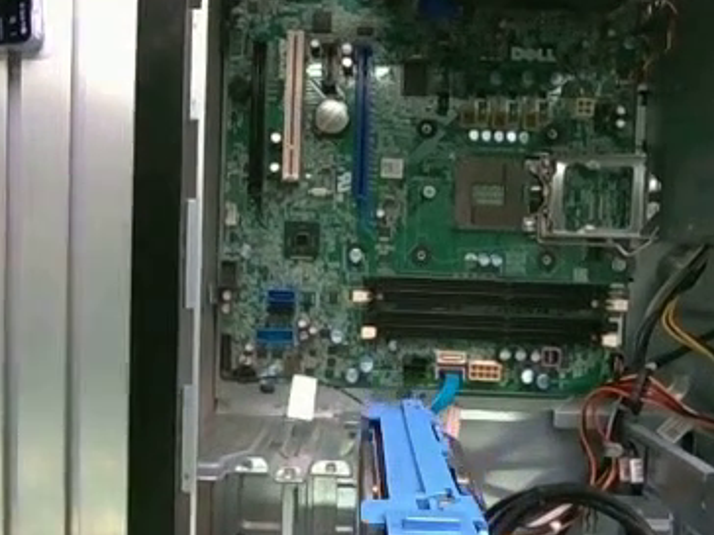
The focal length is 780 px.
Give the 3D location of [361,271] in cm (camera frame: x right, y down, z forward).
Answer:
(0.3, 0.3, 46.4)

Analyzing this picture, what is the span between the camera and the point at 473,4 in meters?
0.423

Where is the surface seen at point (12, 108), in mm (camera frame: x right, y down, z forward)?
(-215, -99, 490)

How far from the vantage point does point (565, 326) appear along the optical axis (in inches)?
17.97

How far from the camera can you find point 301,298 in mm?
465

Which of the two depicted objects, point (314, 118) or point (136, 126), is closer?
point (136, 126)

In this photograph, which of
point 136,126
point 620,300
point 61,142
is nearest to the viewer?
point 136,126

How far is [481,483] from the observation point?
0.470 m

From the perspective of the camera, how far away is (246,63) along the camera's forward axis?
1.528ft

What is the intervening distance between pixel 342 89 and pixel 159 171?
7.10 inches

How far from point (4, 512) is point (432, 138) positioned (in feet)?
1.175

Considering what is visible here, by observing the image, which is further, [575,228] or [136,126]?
[575,228]

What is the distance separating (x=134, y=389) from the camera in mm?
311

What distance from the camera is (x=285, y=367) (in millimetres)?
465

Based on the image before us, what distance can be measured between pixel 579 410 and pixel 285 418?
17.8 centimetres

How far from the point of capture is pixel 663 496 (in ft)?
1.279

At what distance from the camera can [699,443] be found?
1.416ft

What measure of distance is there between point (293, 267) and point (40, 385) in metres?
0.180

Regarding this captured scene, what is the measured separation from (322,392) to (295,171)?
0.436 feet

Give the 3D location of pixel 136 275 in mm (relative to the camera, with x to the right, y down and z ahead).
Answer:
(-88, 3, 311)

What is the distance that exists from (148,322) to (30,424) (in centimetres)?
23.0

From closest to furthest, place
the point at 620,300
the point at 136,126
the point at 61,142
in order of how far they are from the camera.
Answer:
the point at 136,126, the point at 620,300, the point at 61,142

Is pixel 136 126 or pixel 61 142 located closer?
pixel 136 126
